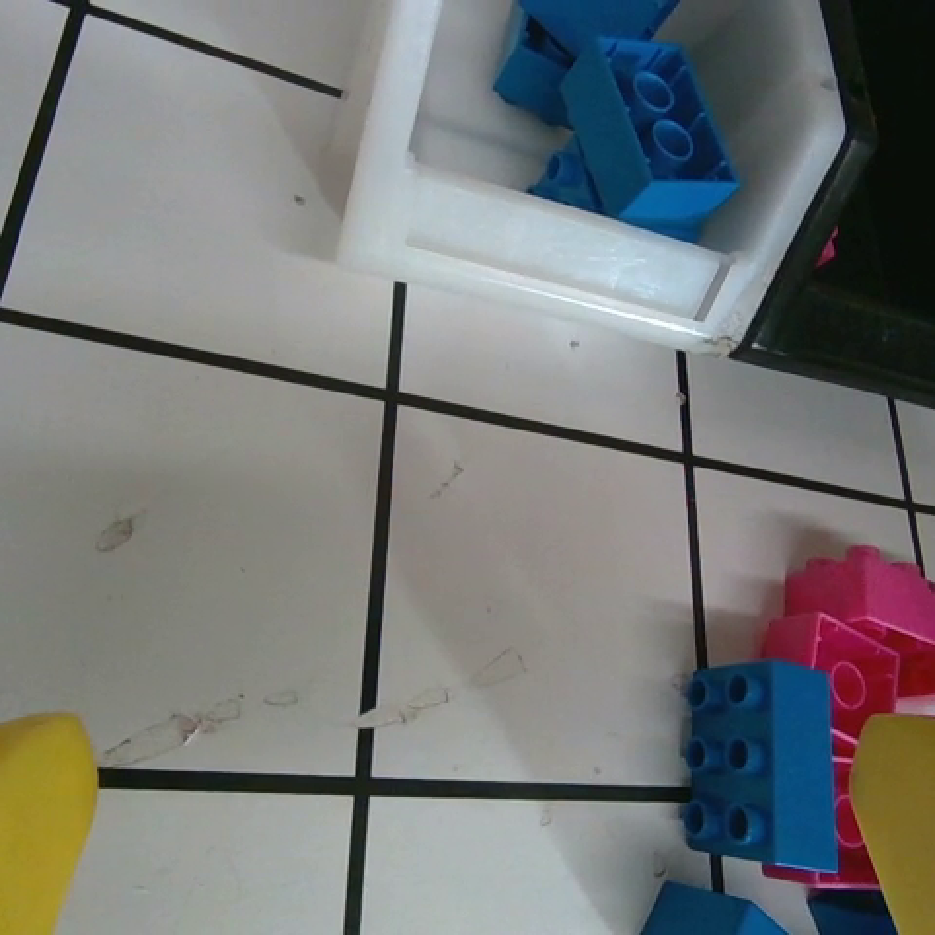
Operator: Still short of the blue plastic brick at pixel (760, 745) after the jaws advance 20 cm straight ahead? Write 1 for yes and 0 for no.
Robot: 0
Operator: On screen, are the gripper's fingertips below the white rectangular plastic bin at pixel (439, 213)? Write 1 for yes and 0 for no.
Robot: 1.
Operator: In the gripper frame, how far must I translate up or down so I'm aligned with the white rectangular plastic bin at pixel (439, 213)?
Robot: Up by 4.5 cm.
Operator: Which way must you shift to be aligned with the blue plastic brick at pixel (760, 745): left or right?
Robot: Right.
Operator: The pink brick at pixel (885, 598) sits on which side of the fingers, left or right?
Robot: Right.
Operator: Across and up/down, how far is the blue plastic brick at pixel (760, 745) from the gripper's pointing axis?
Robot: Right by 7.3 cm, down by 7.4 cm.
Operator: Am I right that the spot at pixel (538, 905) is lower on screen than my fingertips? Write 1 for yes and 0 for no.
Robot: 1.
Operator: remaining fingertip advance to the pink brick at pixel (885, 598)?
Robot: ~11.2 cm.
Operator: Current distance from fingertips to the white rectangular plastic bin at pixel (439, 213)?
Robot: ~13.6 cm.
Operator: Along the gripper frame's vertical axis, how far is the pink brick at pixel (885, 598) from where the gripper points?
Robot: Down by 5.7 cm.
